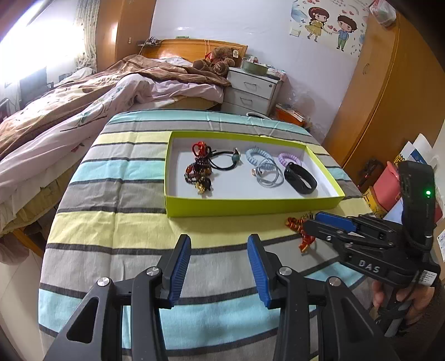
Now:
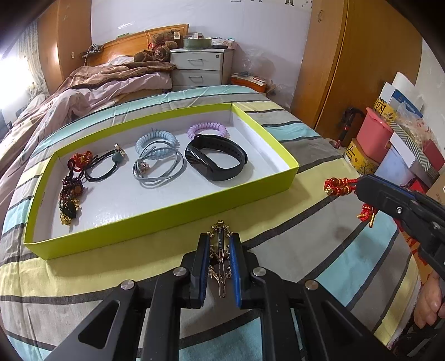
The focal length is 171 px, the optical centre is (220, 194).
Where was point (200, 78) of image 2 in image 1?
[250, 101]
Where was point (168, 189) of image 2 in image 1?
[277, 191]
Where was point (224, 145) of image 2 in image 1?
[303, 173]
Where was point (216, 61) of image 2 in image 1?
[268, 90]
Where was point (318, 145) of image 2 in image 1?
[349, 186]
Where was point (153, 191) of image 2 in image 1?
[268, 189]
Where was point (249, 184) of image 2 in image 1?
[325, 198]
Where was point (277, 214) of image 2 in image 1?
hidden
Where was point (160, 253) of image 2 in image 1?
[278, 225]
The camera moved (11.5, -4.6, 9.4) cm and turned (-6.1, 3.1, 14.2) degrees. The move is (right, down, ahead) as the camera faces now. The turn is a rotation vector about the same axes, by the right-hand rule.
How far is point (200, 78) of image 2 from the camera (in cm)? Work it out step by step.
Match in image 1: (250, 101)
Lens distortion: too large to triangulate
Estimated depth ~ 101.3 cm
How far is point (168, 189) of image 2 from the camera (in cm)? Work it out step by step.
Match in image 1: (277, 191)
Lens distortion: small
Corrected for the turn = (277, 191) rotated by (6.1, -3.1, -14.2) degrees = (263, 160)
Parallax in x = 263 - 168 = 95 px
Pixels from centre = 263 - 220 = 43 px
Depth = (focal length * move right - pixels from centre * move ahead) / parallax = (171 * 11.5 - 43 * 9.4) / 95 = (1966.5 - 404.2) / 95 = 1562.3 / 95 = 16.4 cm
